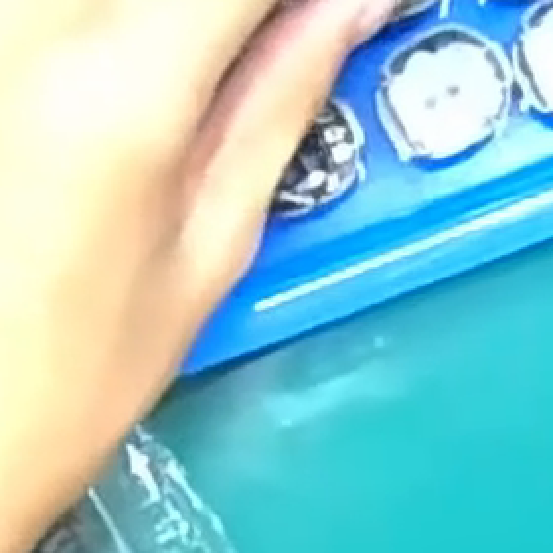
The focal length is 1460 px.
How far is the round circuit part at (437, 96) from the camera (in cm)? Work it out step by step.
Edge pixels: (445, 27), (445, 164)
Actual size ≈ 2.9 cm
Size in pixels = 164 − 27 = 137 px
Depth = focal length × actual size ÷ size in pixels = 1460 × 2.9 ÷ 137 = 30.9 cm
